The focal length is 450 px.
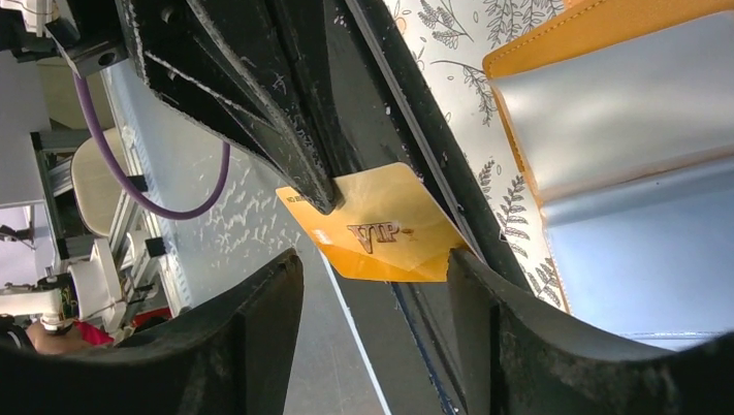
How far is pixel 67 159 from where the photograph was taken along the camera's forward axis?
2039 millimetres

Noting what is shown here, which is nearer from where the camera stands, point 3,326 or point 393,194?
point 393,194

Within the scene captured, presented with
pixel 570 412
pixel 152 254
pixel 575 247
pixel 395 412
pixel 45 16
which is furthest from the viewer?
pixel 45 16

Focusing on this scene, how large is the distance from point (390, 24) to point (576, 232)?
0.165 metres

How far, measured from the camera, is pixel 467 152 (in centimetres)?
24.4

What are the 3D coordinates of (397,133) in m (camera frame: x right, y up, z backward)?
(0.020, 0.046, -0.280)

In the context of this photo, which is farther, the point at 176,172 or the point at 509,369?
the point at 176,172

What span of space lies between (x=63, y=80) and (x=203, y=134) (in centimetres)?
207.5

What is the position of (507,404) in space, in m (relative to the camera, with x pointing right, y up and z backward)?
(0.025, -0.035, -0.080)

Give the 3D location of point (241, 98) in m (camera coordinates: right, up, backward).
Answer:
(-0.041, 0.035, -0.145)

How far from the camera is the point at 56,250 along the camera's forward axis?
6.078ft

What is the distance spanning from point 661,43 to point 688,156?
0.144 feet

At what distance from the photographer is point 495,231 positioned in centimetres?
24.4

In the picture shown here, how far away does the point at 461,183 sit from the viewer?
0.254 meters

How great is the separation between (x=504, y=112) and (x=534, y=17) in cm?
4.7

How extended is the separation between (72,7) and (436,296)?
0.226 m

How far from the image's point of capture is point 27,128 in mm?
1958

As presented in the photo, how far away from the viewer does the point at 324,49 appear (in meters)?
0.137

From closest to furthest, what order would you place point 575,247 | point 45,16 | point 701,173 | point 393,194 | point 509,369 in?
point 509,369, point 393,194, point 701,173, point 575,247, point 45,16

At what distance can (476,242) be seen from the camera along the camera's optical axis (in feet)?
0.854

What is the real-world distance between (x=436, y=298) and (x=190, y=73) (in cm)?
19.5

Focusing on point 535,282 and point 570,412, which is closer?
point 570,412

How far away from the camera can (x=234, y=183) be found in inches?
18.07
